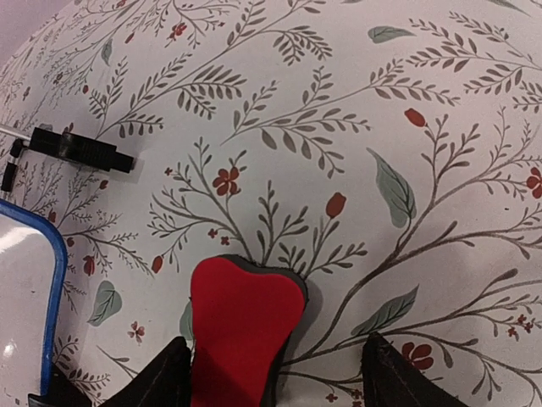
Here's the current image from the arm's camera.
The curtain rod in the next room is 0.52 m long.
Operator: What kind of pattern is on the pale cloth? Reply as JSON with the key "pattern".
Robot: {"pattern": "floral, with leafy branches and small flowers"}
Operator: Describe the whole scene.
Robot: A pale surface printed with plants fills most of the view. A red-topped object with dark sides sits near the bottom between two dark gripper fingers. On the left are part of a blue-rimmed object and a black cylindrical piece with a thin pale rod or cable.
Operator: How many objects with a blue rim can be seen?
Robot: There is one object with a blue rim.
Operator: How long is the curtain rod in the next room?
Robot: The curtain rod in the next room is 0.52 m long.
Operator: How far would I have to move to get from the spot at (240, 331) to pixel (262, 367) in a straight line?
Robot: approx 0.015 m
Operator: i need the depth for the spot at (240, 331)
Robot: Close to 0.089 m.
